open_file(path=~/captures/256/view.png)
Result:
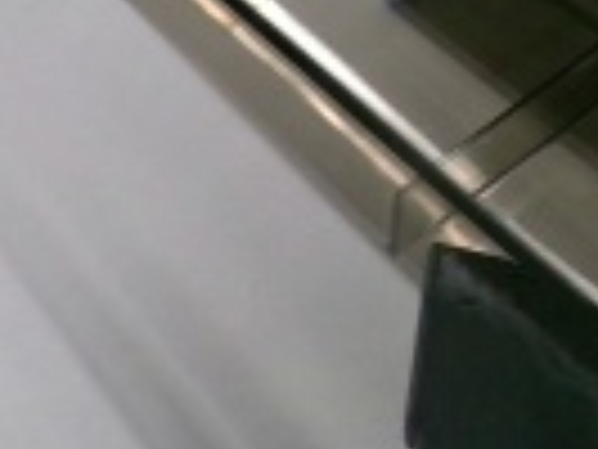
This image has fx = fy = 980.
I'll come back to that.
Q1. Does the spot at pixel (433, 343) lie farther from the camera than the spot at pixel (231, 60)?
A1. no

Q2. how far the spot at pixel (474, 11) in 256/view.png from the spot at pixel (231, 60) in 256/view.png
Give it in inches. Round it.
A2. ~4 inches

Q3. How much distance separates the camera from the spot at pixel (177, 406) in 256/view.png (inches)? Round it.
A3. ~8 inches

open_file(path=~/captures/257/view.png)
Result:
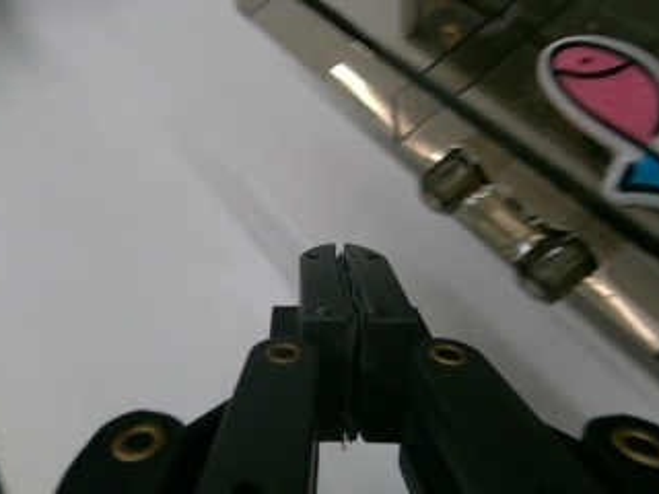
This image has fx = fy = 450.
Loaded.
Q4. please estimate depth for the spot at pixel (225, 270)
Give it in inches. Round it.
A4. ~7 inches

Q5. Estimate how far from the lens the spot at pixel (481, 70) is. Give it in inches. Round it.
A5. ~8 inches

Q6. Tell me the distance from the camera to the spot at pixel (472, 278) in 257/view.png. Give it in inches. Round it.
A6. ~7 inches

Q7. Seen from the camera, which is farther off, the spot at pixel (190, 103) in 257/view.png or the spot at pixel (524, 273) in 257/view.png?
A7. the spot at pixel (190, 103) in 257/view.png

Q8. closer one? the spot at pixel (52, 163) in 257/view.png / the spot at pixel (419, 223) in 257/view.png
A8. the spot at pixel (419, 223) in 257/view.png

